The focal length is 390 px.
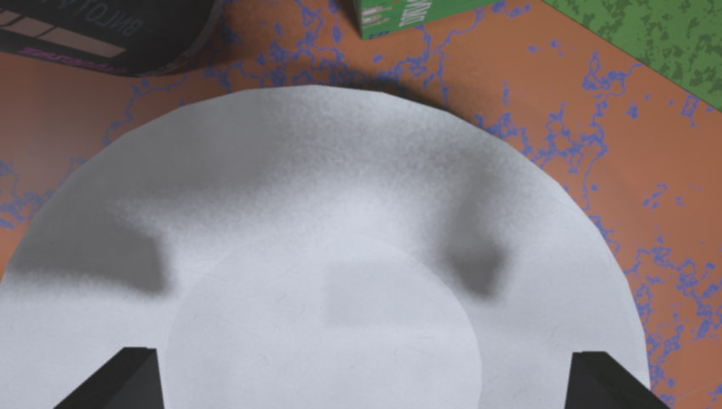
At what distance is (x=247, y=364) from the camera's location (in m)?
0.123

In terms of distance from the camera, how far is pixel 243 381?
12.5cm

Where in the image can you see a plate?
(314, 264)

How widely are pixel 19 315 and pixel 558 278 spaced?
0.470 feet

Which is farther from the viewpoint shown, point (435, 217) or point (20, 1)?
point (435, 217)

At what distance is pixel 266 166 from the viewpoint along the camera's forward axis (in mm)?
101

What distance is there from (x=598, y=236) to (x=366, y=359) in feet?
0.247

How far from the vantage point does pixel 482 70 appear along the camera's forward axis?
109 millimetres

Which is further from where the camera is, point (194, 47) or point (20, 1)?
point (194, 47)

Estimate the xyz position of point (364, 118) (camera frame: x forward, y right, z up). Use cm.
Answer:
(9.1, 0.1, 2.0)

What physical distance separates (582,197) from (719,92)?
46 mm

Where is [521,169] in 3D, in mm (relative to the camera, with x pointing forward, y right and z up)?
(91, 38, 8)

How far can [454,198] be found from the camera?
10.2 cm

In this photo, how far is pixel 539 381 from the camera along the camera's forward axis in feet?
0.379

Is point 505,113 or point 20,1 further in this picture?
point 505,113

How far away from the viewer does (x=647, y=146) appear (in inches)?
4.43

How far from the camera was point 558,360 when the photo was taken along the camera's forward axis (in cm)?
11.1

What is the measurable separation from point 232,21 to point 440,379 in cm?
12.4
